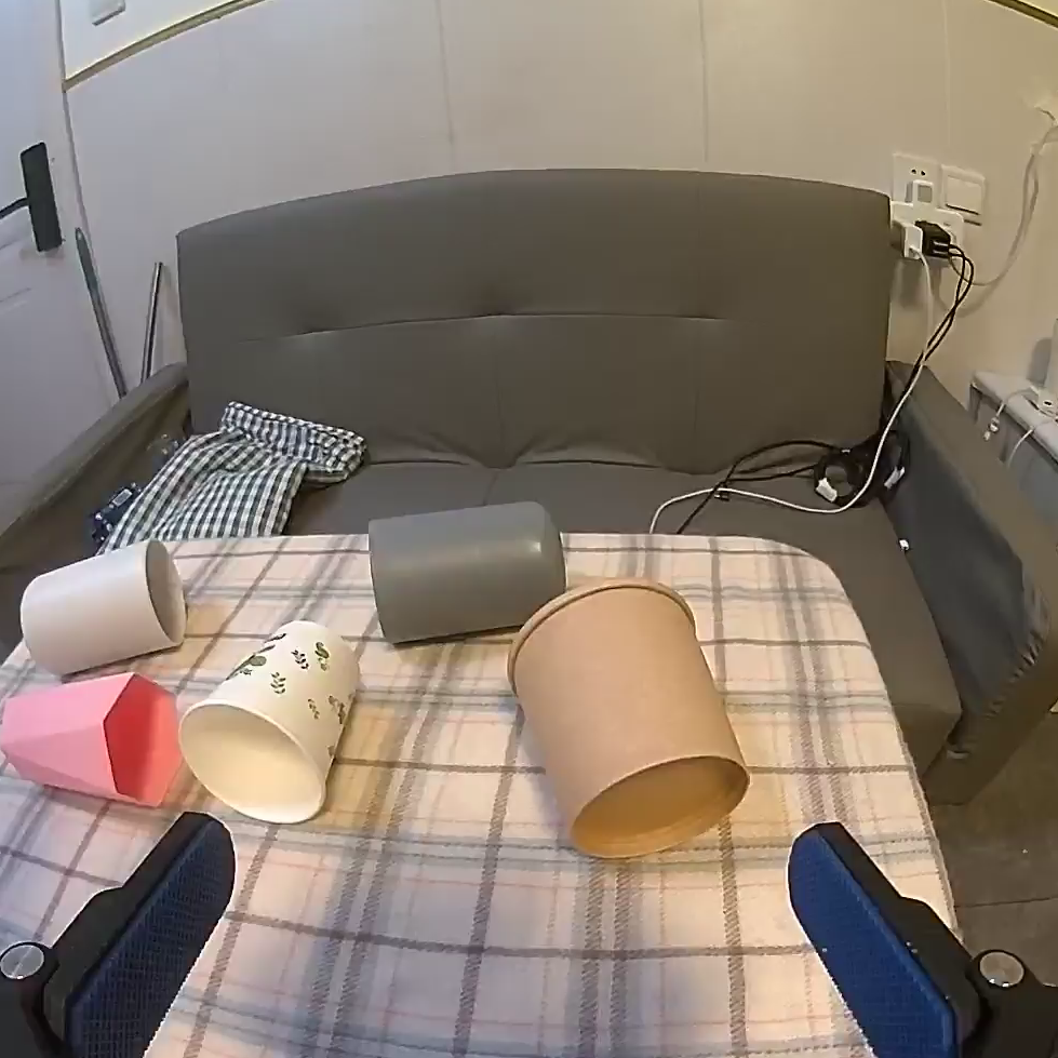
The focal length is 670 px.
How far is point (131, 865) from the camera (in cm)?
27.0
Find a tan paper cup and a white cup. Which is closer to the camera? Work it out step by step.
Tan paper cup: at (608, 670), depth ≈ 25.0 cm
White cup: at (259, 744), depth ≈ 30.1 cm
Comparison: 25.0 < 30.1
Closer: tan paper cup
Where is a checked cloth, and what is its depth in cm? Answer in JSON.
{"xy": [428, 998], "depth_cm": 22.4}
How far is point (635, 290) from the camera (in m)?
0.84
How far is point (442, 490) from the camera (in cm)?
94.4
